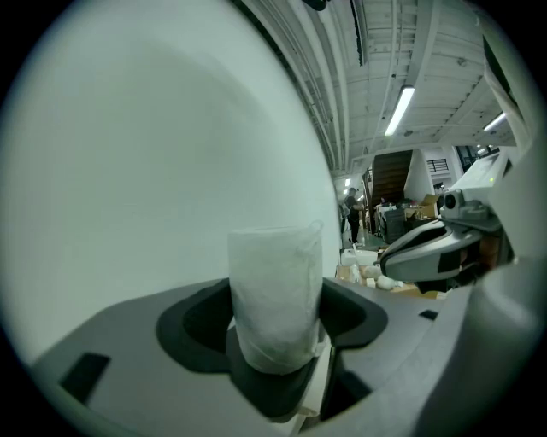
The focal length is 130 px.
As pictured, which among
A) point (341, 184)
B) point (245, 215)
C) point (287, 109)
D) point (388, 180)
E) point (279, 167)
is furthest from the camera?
point (341, 184)

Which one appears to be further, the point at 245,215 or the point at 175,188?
the point at 245,215

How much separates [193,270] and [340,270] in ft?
4.449

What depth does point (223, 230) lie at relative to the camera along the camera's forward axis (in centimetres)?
12.3

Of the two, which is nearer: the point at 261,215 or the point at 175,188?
the point at 175,188

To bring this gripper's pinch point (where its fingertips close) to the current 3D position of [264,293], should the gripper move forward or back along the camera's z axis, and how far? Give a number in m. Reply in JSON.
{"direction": "back", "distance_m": 0.039}

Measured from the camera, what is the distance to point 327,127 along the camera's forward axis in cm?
169.7

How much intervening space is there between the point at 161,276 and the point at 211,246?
0.048 m

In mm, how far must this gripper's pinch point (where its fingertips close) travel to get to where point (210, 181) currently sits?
113

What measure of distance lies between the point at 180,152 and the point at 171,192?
0.038m

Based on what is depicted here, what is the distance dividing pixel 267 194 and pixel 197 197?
12.3cm

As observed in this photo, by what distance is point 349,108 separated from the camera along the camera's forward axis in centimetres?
141.4

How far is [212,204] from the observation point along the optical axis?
11.5cm

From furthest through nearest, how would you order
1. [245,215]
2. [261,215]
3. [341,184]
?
[341,184]
[261,215]
[245,215]

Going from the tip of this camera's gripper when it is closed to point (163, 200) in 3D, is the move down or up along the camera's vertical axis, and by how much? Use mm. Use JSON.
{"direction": "up", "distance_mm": 66}

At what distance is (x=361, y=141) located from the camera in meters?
2.170

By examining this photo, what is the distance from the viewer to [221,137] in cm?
13.2

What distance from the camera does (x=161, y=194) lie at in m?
0.076

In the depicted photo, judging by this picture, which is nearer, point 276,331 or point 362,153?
point 276,331

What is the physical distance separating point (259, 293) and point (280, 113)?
0.470 metres

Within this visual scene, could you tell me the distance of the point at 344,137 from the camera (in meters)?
1.921

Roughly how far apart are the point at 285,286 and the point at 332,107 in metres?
1.926

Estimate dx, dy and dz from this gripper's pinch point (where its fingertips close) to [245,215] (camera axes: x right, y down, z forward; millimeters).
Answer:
(-43, -55, 45)

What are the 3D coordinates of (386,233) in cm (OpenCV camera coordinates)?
(294.0, 43.3, 274.3)

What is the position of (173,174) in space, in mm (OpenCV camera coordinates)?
(-80, -34, 84)

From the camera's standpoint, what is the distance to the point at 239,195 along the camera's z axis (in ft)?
0.493

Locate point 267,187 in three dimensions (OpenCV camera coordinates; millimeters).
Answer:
(-12, -49, 210)
